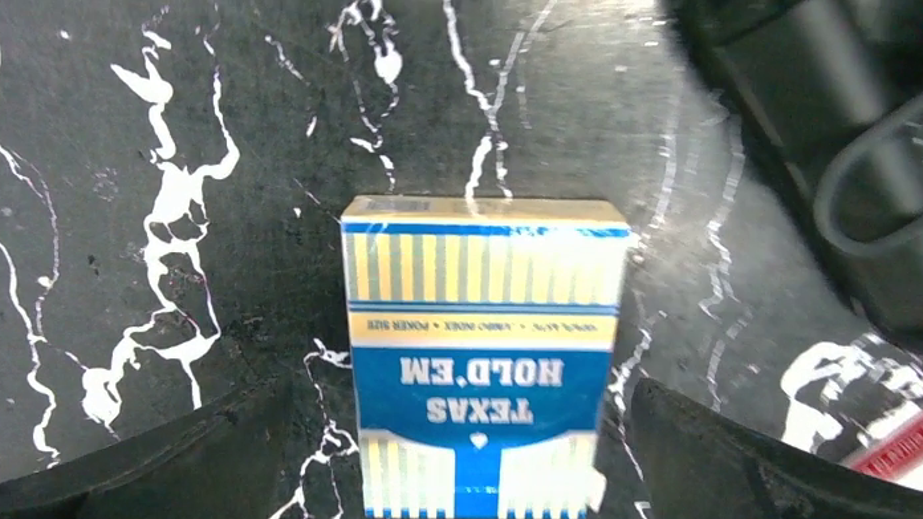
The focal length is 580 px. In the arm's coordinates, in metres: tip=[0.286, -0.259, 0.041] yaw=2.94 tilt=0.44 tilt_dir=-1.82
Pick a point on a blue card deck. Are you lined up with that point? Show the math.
Blue card deck: pixel (484, 357)
Where the gripper would land: (459, 389)
Error right in the image ≈ 0.007 m
Error up in the image ≈ 0.011 m
Image right, in the arm's axes = (cos(yaw), sin(yaw)) = (cos(2.94), sin(2.94)) = (-0.980, 0.200)
Image up, in the arm's axes = (-sin(yaw), cos(yaw)) = (-0.200, -0.980)
Move = error right × image right + error up × image up = 0.007 × (-0.980, 0.200) + 0.011 × (-0.200, -0.980) = (-0.009, -0.009) m
New position = tip + move = (0.286, -0.259) + (-0.009, -0.009) = (0.277, -0.268) m
Length of the move = √((-0.009)² + (-0.009)²) = 0.013 m
Lined up (within 0.02 m)? 0.013 < 0.02, so yes
